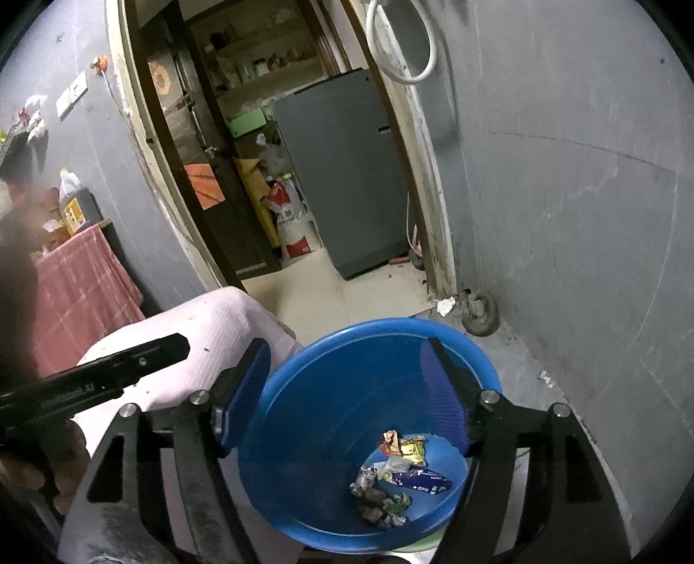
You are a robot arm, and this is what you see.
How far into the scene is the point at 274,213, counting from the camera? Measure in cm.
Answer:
Roughly 157 centimetres from the viewpoint.
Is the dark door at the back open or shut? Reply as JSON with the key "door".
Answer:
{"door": "open"}
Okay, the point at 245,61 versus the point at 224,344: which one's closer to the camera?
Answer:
That would be the point at 224,344.
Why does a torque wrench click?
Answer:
It clicks to tell you the set torque has been reached, so you stop tightening.
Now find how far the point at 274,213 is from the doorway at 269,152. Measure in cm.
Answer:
approx 39 centimetres
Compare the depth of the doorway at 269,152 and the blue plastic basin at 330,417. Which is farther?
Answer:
The doorway is the farther one.
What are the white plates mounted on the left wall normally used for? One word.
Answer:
Switching
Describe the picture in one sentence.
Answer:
A two-jawed gripper is held over a round blue tub with a few crumpled wrappers at the bottom, in a grey-walled room with a doorway leading to a cluttered space with shelves.
